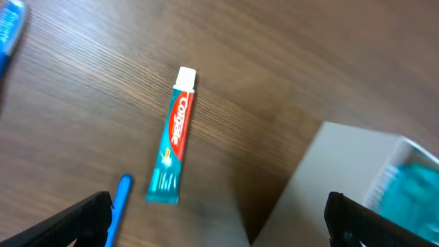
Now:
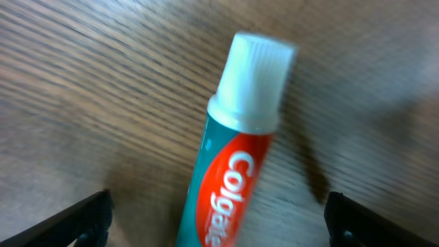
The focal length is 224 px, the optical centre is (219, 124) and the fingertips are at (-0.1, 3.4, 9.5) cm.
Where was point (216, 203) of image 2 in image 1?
[176, 119]
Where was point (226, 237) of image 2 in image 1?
[179, 136]
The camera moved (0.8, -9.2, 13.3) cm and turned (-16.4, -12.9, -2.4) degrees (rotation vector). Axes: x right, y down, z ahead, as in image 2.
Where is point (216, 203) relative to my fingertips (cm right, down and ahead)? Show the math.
In image 1: (176, 119)
Lens distortion: small
Without the rotation = (176, 119) rotated by (16.4, 12.9, 2.4) degrees = (228, 52)
Disparity in y = 52 - 203 = -151 px
Pixels from centre = 52 - 124 = -72 px
Depth = (focal length * move down - pixels from centre * move ahead) / disparity = (224 * (-9.2) - (-72) * 13.3) / (-151) = (-2060.8 - (-957.6)) / (-151) = -1103.2 / (-151) = 7.3 cm
Right of the camera = (x - centre x) * depth / focal length = (216 - 219) * 7.3 / 224 = -0.1 cm
Down from the camera = (y - centre y) * depth / focal length = (203 - 124) * 7.3 / 224 = 2.6 cm
From the fingertips = (right, down, depth) - fingertips = (-0.1, 2.6, 7.3) - (-0.1, 3.4, 9.5) = (0.0, -0.8, -2.2) cm
Is that point where the fingertips would close? maybe
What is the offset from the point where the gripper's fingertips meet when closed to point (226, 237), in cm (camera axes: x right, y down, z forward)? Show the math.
In image 1: (179, 136)
Lens distortion: small
Without the rotation = (179, 136) rotated by (16.4, 12.9, 2.4) degrees = (231, 70)
Disparity in y = 70 - 237 = -167 px
Pixels from centre = 70 - 124 = -54 px
Depth = (focal length * move down - pixels from centre * move ahead) / disparity = (224 * (-9.2) - (-54) * 13.3) / (-167) = (-2060.8 - (-718.2)) / (-167) = -1342.6 / (-167) = 8.0 cm
Right of the camera = (x - centre x) * depth / focal length = (226 - 219) * 8.0 / 224 = 0.2 cm
Down from the camera = (y - centre y) * depth / focal length = (237 - 124) * 8.0 / 224 = 4.0 cm
From the fingertips = (right, down, depth) - fingertips = (0.2, 4.0, 8.0) - (-0.1, 3.4, 9.5) = (0.3, 0.6, -1.5) cm
Is that point where the fingertips would close? yes
